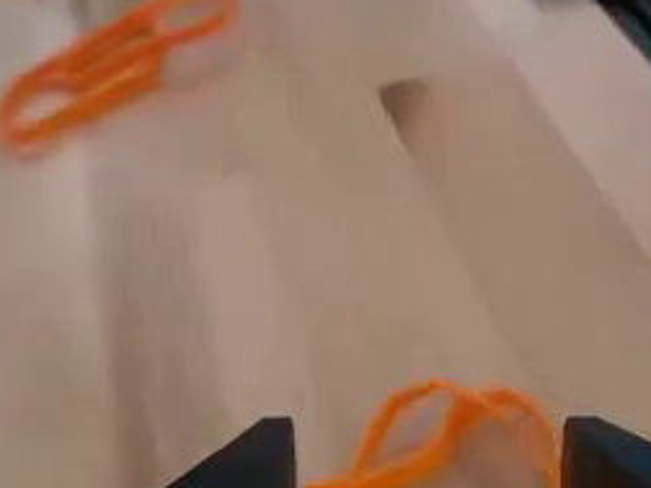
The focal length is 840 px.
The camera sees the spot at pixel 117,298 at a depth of 0.217 m.
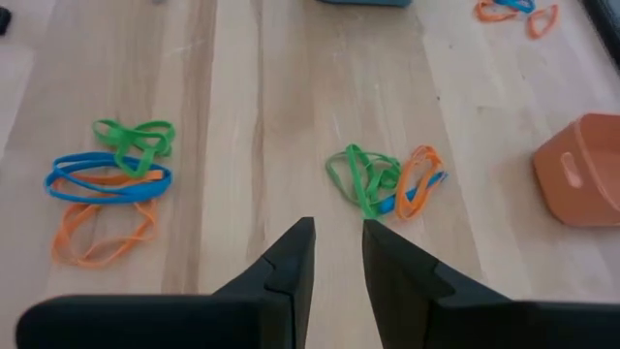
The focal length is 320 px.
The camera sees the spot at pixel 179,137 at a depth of 0.258 m.
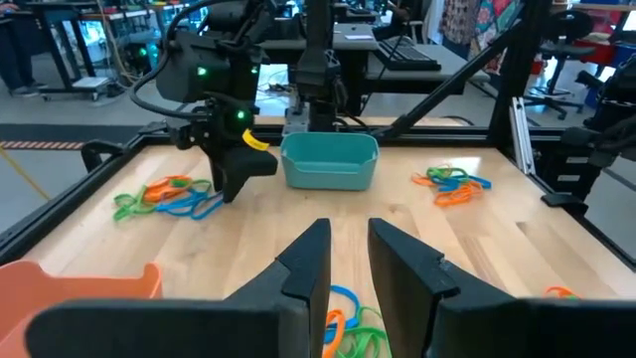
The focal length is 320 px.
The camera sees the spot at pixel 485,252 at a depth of 0.396 m.
